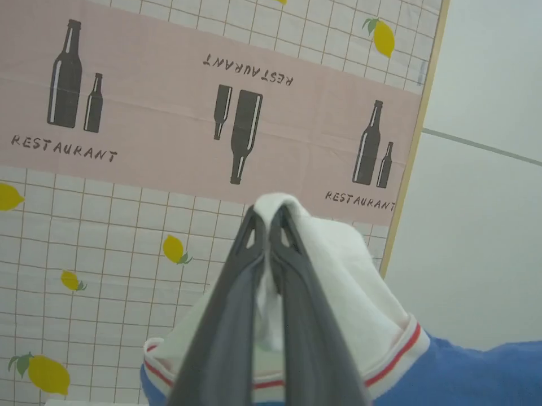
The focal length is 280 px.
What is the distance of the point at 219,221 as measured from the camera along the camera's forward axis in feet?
1.762

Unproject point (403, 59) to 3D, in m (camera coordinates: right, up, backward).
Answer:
(0.281, 0.305, -0.579)

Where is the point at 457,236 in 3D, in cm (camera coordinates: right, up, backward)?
(60.1, -10.8, -91.1)

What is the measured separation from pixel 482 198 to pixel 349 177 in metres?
0.607

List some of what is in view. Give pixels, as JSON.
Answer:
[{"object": "garment", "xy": [342, 270]}]

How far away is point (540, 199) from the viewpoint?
0.980m

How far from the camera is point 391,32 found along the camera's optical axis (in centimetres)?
56.2

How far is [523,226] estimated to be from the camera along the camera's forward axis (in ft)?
3.220

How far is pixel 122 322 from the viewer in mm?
528

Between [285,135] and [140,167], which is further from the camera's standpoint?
[285,135]

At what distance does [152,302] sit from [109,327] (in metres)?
0.097

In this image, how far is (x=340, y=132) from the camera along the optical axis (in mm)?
572

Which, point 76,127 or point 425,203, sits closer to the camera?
point 76,127

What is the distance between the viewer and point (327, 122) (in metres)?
0.561

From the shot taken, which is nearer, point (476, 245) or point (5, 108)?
point (5, 108)

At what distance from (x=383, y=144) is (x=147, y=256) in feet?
1.764

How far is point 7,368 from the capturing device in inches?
19.33

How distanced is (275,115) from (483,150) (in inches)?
29.21
